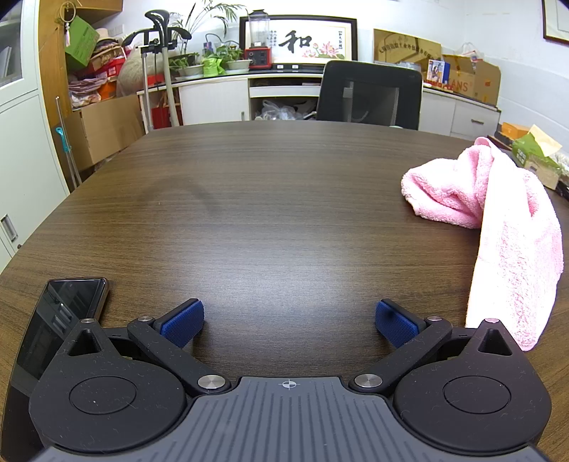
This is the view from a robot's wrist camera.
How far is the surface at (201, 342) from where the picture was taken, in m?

I'd say 0.133 m.

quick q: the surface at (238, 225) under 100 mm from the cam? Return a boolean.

False

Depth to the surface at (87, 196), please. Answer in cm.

The camera is 27.2 cm from the surface at (87, 196).

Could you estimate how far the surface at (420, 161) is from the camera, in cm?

The surface at (420, 161) sits about 34.7 cm away.

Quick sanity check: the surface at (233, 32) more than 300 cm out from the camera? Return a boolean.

False

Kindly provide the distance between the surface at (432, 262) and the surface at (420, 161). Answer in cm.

Roughly 22.7 cm in a straight line.

